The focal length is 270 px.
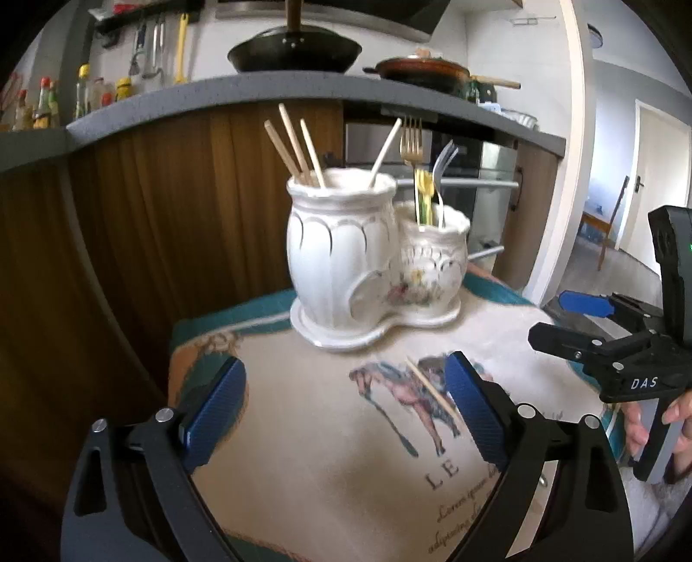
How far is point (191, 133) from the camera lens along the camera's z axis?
288 mm

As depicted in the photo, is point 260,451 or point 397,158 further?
point 397,158

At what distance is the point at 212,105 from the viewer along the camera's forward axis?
26.6 cm

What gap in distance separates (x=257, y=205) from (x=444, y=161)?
11.28 inches

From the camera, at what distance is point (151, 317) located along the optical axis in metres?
0.39

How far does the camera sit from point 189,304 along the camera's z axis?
41.8 cm

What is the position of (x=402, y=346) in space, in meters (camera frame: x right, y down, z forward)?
(0.056, 0.060, 0.256)

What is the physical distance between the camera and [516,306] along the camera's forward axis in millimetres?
304

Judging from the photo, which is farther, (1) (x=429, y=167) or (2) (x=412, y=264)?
(1) (x=429, y=167)

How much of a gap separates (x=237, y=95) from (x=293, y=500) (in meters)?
0.44

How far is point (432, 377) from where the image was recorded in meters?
0.22

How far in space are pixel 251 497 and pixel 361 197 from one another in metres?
0.22

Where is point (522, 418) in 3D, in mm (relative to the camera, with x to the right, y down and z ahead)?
(54, 41, 61)

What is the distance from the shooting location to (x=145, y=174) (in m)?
0.28

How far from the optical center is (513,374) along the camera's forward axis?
0.21 meters

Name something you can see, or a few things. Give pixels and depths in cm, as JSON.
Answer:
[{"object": "gold-toned fork", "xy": [411, 146], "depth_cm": 26.8}]

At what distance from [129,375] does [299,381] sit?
1.307 feet

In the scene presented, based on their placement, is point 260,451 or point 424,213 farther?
point 424,213
